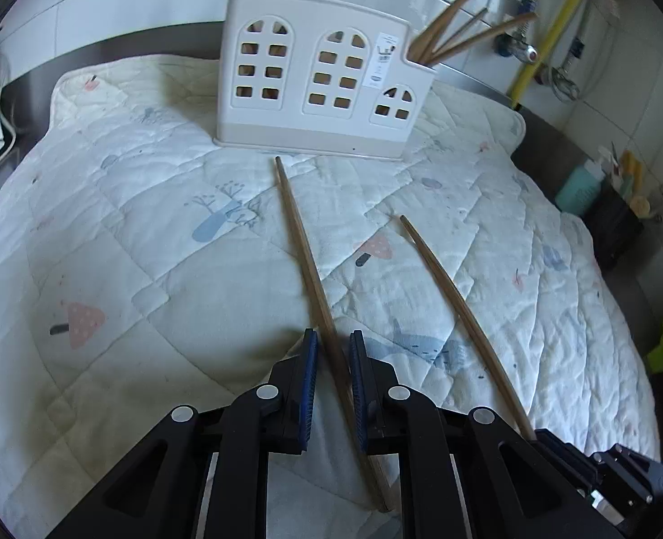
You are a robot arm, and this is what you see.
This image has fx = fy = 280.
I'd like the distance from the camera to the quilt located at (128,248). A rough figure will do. 5 inches
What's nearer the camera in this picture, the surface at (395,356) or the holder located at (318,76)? the surface at (395,356)
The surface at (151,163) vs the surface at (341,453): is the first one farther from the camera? yes
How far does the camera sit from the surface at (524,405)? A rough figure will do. 5 inches
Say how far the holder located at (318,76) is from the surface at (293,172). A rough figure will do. 3 inches
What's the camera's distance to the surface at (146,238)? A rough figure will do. 5 inches
